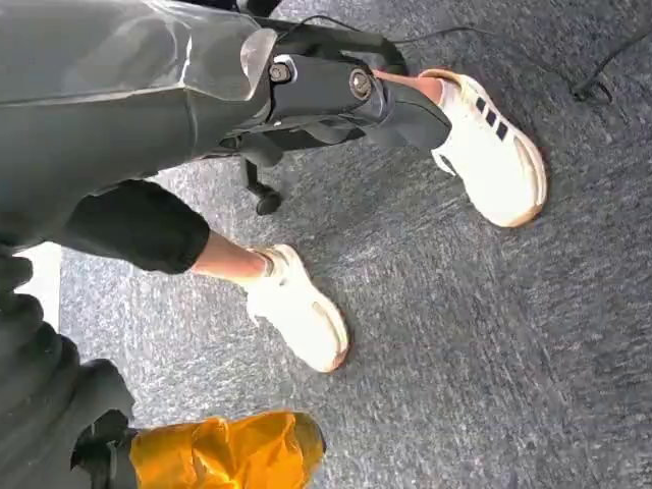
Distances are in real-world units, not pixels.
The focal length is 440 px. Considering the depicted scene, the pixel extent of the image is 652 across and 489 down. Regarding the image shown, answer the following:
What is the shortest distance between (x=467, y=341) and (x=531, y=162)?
0.819 feet

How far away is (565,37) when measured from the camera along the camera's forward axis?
583 millimetres

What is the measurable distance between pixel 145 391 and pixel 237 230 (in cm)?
42.8

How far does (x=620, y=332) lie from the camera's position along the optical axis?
1.574ft

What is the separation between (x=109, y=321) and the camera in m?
1.134

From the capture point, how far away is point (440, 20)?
707 mm

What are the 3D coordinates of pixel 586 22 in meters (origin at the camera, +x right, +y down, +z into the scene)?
(0.345, -0.294, 0.570)

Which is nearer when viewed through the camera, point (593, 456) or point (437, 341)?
point (593, 456)

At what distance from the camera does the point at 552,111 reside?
0.574 metres

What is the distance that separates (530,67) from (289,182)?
0.447 metres

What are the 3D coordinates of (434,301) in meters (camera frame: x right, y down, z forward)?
(0.155, 0.081, 0.622)

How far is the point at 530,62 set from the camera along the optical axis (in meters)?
0.606

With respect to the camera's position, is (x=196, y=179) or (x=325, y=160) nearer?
(x=325, y=160)

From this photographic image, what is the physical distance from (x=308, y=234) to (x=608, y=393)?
1.661ft

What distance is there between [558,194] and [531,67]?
0.628ft

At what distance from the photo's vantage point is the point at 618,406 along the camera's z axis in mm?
467

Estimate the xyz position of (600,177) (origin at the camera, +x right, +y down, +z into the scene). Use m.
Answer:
(0.336, -0.082, 0.524)

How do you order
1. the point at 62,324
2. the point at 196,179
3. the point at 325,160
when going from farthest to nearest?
the point at 62,324
the point at 196,179
the point at 325,160

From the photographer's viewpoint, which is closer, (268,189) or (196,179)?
(268,189)

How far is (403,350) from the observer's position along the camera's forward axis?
25.03 inches

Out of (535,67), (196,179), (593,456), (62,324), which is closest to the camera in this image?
(593,456)

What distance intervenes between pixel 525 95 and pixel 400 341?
15.40 inches

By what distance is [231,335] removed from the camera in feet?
2.815
